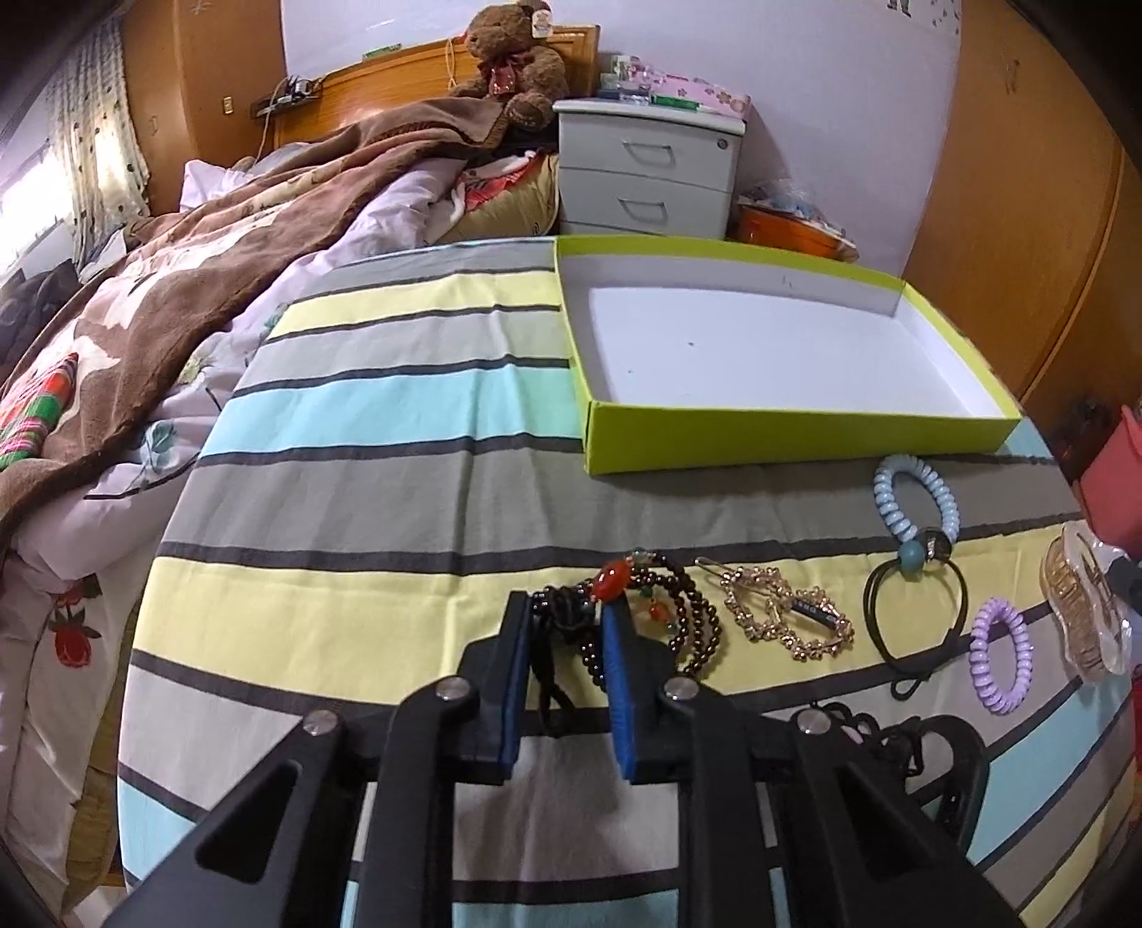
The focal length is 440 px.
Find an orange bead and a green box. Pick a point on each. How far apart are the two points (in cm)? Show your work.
Orange bead: at (608, 584), depth ≈ 11.4 cm
Green box: at (711, 352), depth ≈ 20.7 cm
Gap across the image ≈ 11.4 cm
Depth gap = 20.7 - 11.4 = 9.3 cm
Total distance = sqrt(gap across the image^2 + depth gap^2) = sqrt(11.4^2 + 9.3^2) = 14.7 cm
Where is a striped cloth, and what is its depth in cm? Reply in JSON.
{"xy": [386, 475], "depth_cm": 16.3}
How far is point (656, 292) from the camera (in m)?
0.243
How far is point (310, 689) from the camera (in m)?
0.113
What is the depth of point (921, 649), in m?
0.118
